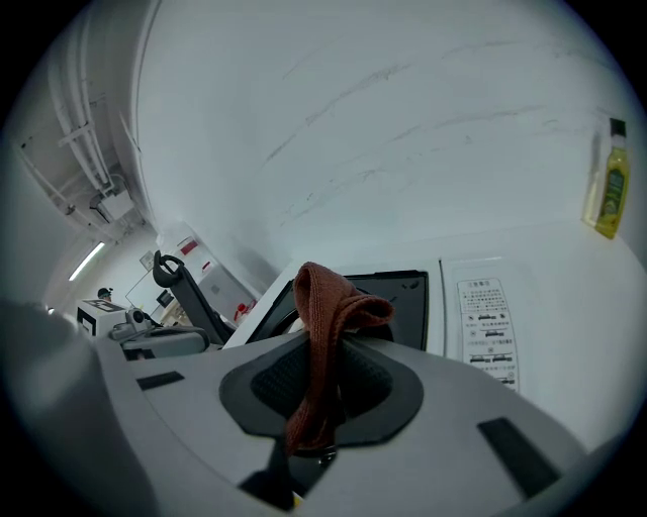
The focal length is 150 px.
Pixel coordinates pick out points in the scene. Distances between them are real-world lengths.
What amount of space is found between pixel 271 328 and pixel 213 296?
1185 mm

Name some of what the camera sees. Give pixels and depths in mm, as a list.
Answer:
- rust-brown cloth (327, 302): 100 mm

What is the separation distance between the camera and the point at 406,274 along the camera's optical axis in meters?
0.15

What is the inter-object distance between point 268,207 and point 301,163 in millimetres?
195

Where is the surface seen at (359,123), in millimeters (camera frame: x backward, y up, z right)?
(-207, 228, 58)

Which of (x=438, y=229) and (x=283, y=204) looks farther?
(x=283, y=204)

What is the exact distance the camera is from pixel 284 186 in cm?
36.4

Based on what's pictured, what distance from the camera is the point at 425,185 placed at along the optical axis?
227mm

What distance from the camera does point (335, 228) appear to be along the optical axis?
38.7cm

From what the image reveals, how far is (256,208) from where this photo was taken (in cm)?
47.0

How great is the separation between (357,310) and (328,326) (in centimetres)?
2.2

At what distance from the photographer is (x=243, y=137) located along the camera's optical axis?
1.003ft

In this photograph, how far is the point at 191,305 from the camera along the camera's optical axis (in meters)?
0.60

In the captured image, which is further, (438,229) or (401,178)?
(438,229)

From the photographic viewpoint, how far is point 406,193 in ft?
0.83

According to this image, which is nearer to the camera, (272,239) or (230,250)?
(272,239)

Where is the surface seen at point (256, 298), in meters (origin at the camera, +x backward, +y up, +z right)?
(-1.253, -0.359, -0.609)

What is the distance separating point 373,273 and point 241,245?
725mm
